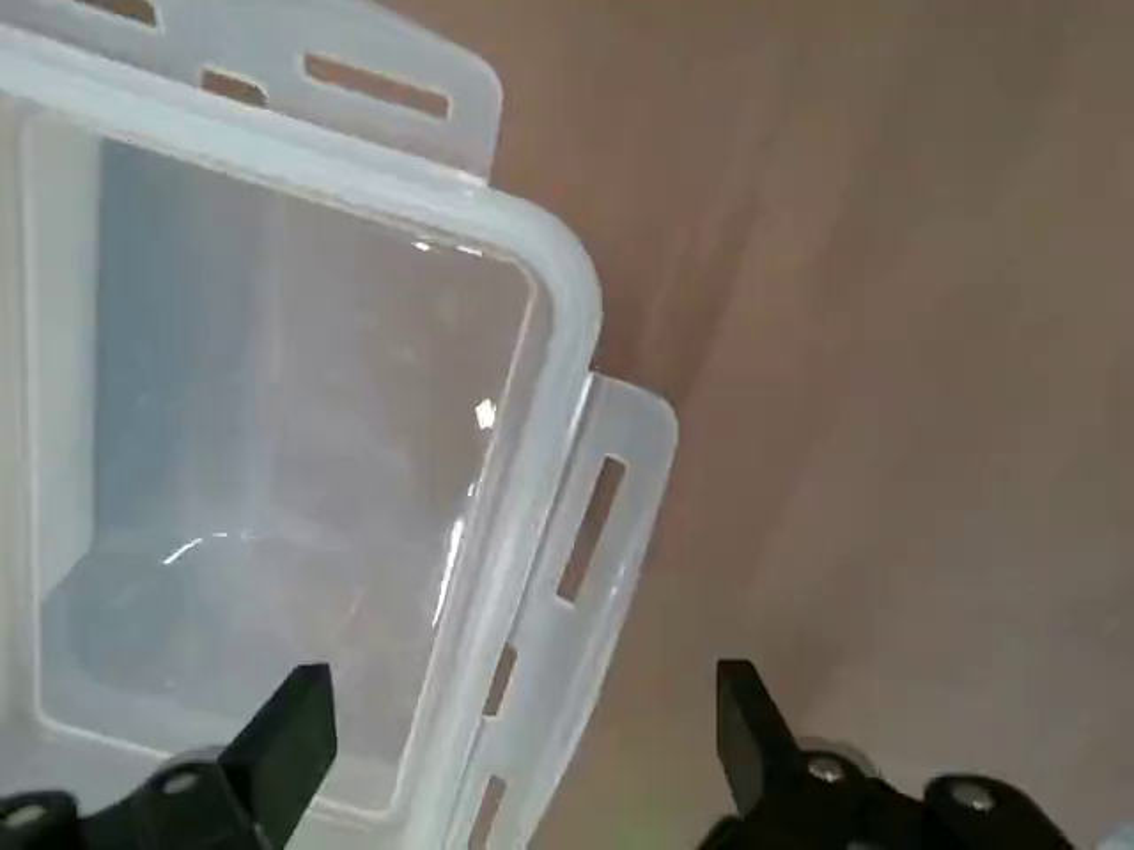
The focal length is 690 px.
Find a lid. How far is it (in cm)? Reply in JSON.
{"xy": [312, 397], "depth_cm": 26.9}
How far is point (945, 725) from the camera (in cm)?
35.5
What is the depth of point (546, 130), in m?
0.231
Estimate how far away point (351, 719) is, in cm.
33.7
